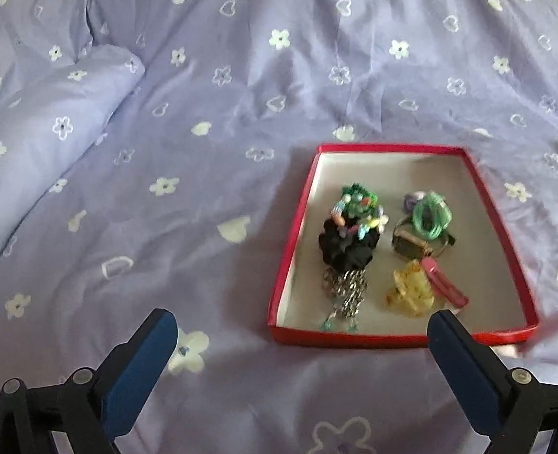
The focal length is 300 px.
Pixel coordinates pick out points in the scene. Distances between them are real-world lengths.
The straight-line distance between the spot at 434,317 and the spot at 523,403 is 55 millimetres.
Along the camera's viewing axis, the spot at 523,403 is 47 millimetres out.
Going straight from the spot at 495,115 to the spot at 509,225 covers 315 millimetres.
Of the spot at 413,69 and the spot at 509,225, the lower depth value goes to the spot at 509,225.
Judging by eye, the spot at 495,115 is 442 millimetres from the camera.
